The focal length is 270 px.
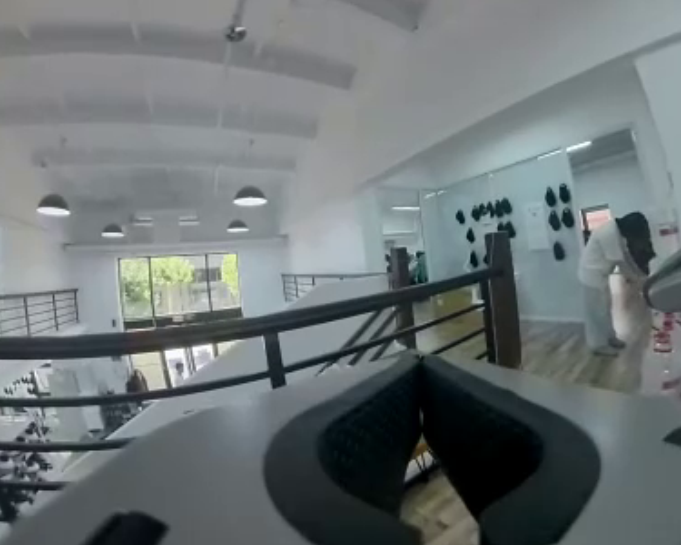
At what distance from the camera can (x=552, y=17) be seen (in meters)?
0.932

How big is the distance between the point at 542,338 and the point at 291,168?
225.83 inches

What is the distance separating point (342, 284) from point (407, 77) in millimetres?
2295

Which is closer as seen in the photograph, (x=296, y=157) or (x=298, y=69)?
(x=298, y=69)

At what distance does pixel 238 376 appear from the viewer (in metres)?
1.116

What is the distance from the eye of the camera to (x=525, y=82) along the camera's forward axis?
1268 millimetres

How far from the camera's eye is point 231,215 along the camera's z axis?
6.379 meters

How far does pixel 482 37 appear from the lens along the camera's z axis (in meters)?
1.465

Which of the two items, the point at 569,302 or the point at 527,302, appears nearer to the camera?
the point at 569,302

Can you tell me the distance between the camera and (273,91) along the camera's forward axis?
3.588 m

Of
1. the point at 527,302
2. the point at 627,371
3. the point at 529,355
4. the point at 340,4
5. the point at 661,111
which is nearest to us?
the point at 661,111

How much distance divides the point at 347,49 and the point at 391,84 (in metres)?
0.832

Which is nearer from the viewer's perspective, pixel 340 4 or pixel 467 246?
pixel 340 4

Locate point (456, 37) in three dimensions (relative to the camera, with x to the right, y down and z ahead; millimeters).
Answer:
(896, -2021, 1681)

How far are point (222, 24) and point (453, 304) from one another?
4.993m

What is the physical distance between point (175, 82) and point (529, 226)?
17.673 ft

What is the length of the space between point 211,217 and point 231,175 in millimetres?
1040

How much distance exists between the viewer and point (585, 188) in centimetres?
446.1

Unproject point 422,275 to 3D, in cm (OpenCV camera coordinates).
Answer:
(146.4, 7.5, 487.0)

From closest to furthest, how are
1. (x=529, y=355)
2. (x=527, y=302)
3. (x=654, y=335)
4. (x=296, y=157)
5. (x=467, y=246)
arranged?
1. (x=654, y=335)
2. (x=529, y=355)
3. (x=527, y=302)
4. (x=467, y=246)
5. (x=296, y=157)

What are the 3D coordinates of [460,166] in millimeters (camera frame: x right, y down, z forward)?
(1924, -1736, 3972)

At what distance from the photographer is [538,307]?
10.822ft

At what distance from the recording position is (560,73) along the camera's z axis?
1.038 metres
